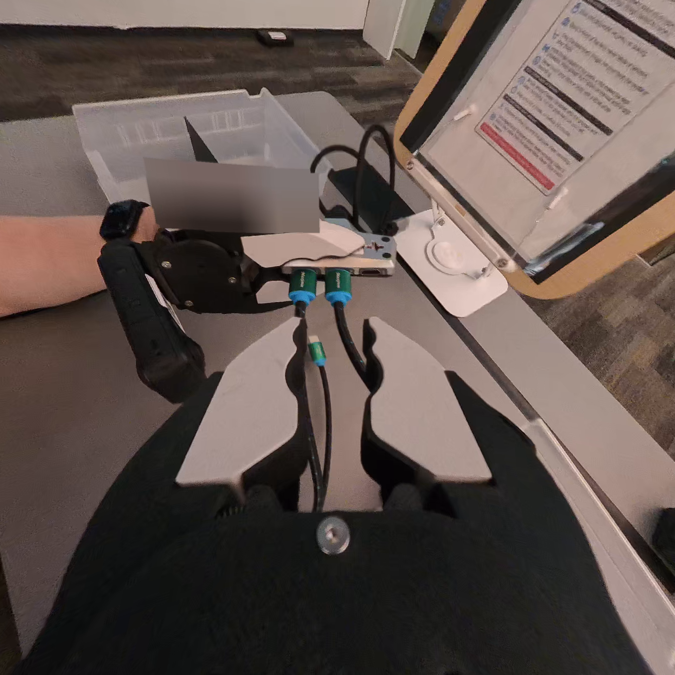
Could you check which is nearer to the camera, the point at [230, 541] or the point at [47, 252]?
It's the point at [230, 541].

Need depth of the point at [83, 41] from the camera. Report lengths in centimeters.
About 178.6 centimeters from the camera.

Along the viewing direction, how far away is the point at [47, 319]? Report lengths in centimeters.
It's about 34.7 centimeters away.

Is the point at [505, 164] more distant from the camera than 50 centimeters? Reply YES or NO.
NO

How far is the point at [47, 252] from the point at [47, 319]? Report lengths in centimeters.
12.0 centimeters or so.

